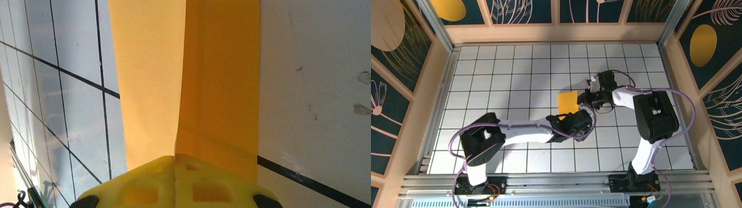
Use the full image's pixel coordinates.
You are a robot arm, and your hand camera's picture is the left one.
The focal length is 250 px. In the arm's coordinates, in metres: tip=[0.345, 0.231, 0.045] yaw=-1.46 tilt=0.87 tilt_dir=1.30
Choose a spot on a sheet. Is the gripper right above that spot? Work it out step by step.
Sheet: at (226, 49)
Spot straight below the gripper: (226, 142)
Offset right in the image ~ 0.001 m
Offset up in the image ~ 0.042 m
Image right, in the arm's axes = (cos(yaw), sin(yaw)) = (cos(-1.46), sin(-1.46)) = (0.111, -0.994)
Image up, in the arm's axes = (-sin(yaw), cos(yaw)) = (0.994, 0.111)
Move = offset right * image right + offset up * image up = 0.001 * (0.111, -0.994) + 0.042 * (0.994, 0.111) = (0.042, 0.004) m
New position = tip + move = (0.345, 0.231) + (0.042, 0.004) = (0.387, 0.235) m
Length of the move = sqrt(0.042**2 + 0.004**2) = 0.042 m
Lined up (within 0.02 m)? 0.042 >= 0.02, so no
